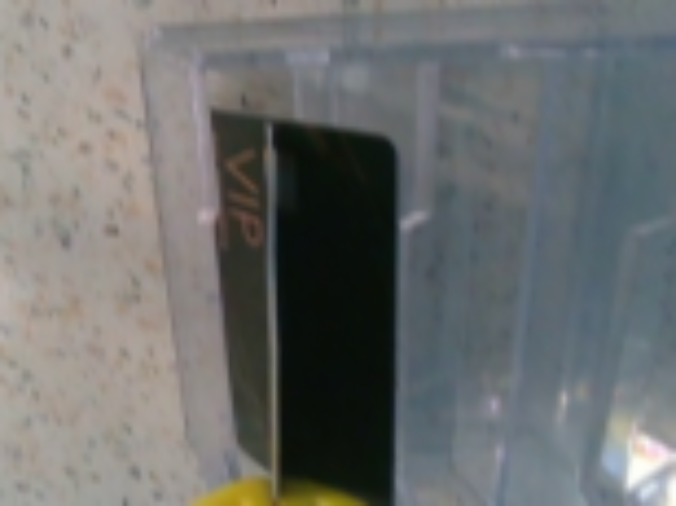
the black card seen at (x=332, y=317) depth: 91 mm.
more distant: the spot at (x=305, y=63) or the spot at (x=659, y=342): The spot at (x=659, y=342).
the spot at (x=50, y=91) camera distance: 135 mm.
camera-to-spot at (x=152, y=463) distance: 173 mm.
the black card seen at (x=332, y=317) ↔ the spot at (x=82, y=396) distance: 103 mm.
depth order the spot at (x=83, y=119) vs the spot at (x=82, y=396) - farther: The spot at (x=82, y=396).
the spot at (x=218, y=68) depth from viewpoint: 135 mm.
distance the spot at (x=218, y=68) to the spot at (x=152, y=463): 108 mm.
